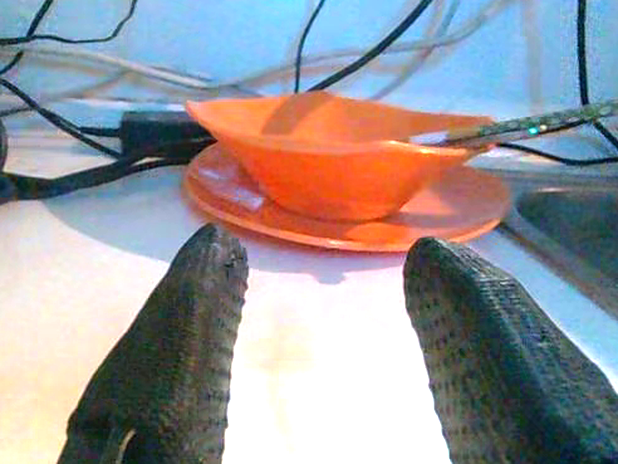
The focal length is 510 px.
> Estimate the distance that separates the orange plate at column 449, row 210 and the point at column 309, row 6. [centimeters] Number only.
23.7
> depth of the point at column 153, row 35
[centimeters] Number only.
44.7
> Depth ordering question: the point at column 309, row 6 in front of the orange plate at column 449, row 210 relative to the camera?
no
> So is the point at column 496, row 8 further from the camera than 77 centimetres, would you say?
no
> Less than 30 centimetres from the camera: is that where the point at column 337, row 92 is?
no
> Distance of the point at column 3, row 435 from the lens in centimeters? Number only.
15.6
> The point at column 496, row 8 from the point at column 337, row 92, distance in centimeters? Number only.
17.0
